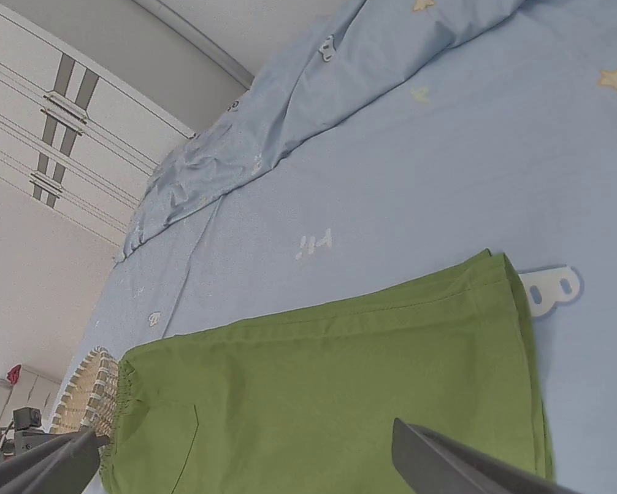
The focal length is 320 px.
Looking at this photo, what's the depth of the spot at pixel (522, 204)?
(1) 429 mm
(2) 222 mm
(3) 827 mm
2
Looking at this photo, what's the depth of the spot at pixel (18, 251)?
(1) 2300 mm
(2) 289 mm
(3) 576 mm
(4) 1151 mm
1
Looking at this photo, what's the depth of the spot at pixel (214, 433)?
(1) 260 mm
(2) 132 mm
1
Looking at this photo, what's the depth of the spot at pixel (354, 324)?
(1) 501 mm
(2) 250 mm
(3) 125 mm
2
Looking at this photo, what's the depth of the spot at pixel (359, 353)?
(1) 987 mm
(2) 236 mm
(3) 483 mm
2
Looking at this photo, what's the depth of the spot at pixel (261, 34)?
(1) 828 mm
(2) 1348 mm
2
